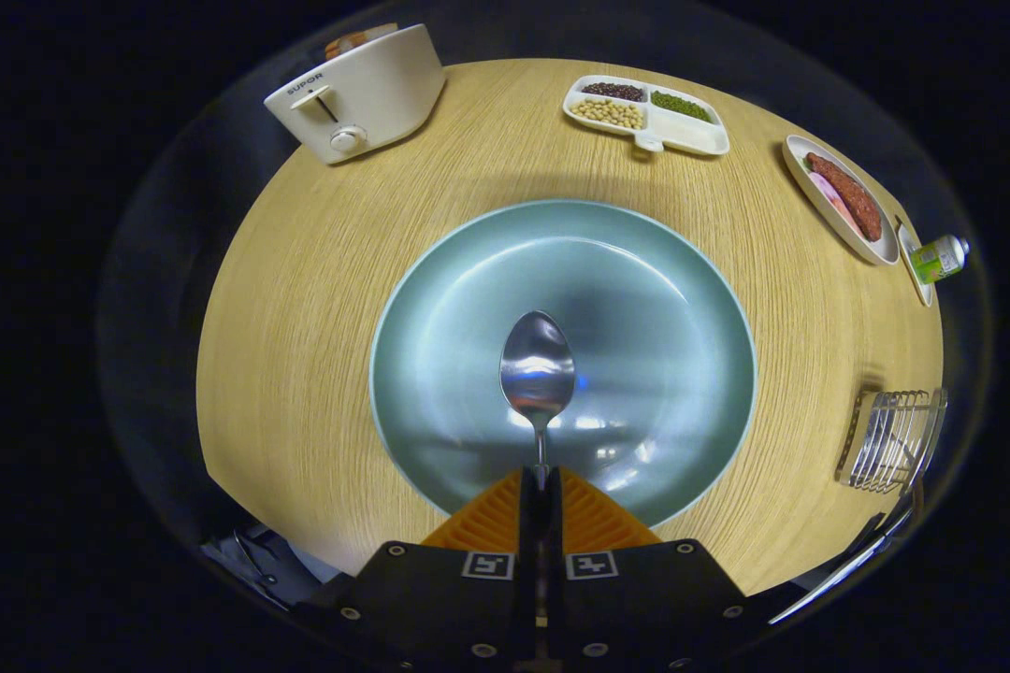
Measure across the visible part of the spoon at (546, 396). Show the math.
Real size ≈ 3.5 cm
Edges: (514, 409), (574, 386)
Size in pixels = √((574 - 514)² + (409 - 386)²) = 64 px
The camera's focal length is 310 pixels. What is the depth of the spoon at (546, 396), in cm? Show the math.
Depth = focal length × real size / size in pixels = 310 × 3.5 / 64 = 17.0 cm
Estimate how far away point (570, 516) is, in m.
0.096
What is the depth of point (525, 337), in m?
0.167
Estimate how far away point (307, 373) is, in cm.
19.9
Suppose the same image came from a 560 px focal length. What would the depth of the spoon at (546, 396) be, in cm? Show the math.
Depth = focal length × real size / size in pixels = 560 × 3.5 / 64 = 30.6 cm
